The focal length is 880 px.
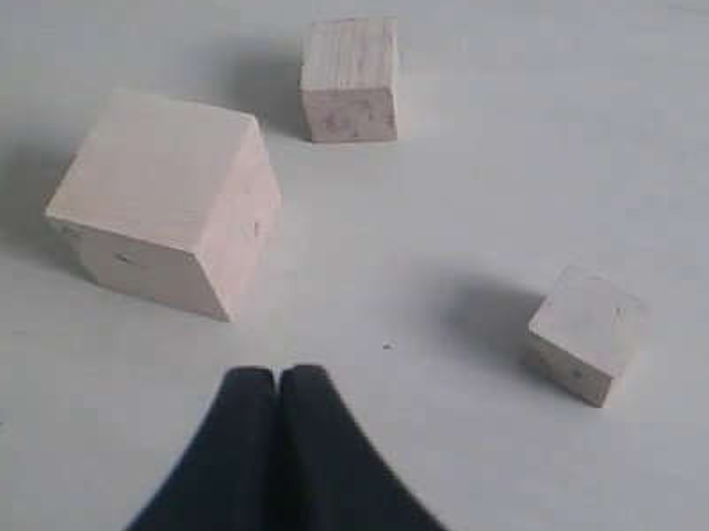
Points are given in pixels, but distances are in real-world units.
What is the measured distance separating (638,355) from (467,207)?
110 mm

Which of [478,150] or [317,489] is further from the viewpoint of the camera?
[478,150]

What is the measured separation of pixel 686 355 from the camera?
0.427m

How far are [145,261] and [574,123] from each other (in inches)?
9.65

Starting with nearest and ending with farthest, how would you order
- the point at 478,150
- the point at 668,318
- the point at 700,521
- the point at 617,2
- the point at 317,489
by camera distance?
the point at 317,489, the point at 700,521, the point at 668,318, the point at 478,150, the point at 617,2

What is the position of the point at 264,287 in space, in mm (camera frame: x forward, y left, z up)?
(465, 48, -12)

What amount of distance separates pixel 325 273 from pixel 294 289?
0.018 metres

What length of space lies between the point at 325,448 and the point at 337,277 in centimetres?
36.8

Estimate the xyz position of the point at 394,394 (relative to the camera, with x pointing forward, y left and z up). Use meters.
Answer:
(0.431, -0.019, -0.061)

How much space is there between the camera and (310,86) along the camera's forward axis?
0.462 m

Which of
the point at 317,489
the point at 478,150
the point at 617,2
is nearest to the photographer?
the point at 317,489

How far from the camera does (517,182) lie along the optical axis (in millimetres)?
478

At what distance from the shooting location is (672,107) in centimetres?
49.0

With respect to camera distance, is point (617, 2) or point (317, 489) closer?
point (317, 489)

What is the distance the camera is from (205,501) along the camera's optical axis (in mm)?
84

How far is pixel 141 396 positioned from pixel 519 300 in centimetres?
19.5

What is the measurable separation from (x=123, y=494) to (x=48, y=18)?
0.333 meters

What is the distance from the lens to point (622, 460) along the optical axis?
408mm

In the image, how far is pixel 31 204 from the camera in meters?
0.507

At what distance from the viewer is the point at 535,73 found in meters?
0.511

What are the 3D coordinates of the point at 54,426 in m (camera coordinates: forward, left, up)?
(0.441, 0.152, -0.082)

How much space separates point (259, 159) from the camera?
0.436m

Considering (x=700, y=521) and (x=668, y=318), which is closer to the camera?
(x=700, y=521)
